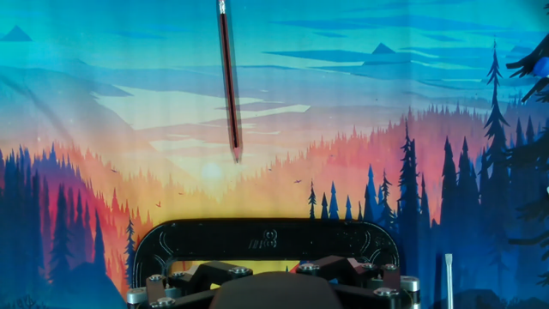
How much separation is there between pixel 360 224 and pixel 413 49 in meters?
0.210

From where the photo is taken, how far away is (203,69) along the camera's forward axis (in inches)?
17.54

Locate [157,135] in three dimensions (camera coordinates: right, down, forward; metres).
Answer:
(-0.138, -0.029, 0.446)

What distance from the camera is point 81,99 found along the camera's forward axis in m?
0.443

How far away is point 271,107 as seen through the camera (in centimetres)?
44.7

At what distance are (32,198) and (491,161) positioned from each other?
52.9 cm

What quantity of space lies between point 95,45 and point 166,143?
13.6 cm

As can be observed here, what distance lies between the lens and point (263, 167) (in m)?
0.448

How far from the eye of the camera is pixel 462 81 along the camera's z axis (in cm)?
44.8

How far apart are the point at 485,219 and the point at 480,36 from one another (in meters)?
0.211

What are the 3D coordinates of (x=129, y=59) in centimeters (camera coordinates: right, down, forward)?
(-16.9, -11.4, 44.3)

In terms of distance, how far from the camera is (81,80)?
1.451 feet

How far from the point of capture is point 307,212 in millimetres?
449

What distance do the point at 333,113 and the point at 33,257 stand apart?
383 millimetres

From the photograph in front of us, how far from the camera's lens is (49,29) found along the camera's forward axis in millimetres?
440

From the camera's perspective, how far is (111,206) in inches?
17.45

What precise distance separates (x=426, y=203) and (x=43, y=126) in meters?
0.448

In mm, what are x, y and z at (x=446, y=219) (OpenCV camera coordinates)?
(196, 69, 451)
